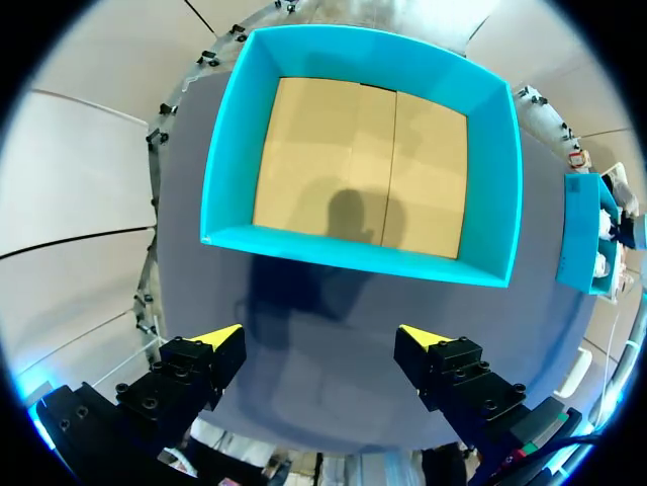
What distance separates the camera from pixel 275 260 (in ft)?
1.15

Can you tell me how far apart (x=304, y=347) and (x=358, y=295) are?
0.15 meters

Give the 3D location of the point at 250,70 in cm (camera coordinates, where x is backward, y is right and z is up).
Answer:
(-19.9, -9.5, 23.6)

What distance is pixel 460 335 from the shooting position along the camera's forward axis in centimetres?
34.8

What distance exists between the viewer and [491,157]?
22.5 cm

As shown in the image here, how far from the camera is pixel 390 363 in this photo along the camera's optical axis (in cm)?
36.7

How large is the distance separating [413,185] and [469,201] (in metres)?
0.11

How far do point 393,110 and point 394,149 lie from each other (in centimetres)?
7.4

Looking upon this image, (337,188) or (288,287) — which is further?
(288,287)

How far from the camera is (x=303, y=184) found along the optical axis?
1.071ft

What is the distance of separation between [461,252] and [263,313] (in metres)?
0.37

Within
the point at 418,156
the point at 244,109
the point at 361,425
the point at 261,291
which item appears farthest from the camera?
the point at 361,425

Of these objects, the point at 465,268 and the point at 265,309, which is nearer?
the point at 465,268

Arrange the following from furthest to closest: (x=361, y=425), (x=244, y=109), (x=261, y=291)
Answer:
(x=361, y=425), (x=261, y=291), (x=244, y=109)

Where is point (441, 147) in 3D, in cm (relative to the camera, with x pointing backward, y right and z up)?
(-29.8, 20.7, 17.4)

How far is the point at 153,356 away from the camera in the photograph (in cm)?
134.5

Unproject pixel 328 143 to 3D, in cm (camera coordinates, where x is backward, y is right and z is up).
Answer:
(-31.3, 1.0, 16.7)

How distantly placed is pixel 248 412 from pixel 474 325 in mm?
594

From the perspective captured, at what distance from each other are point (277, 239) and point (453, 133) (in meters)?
0.35

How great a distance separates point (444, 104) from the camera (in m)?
0.28

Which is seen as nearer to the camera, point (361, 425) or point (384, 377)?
point (384, 377)

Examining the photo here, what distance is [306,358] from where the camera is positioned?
14.85 inches

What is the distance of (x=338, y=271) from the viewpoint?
0.35m
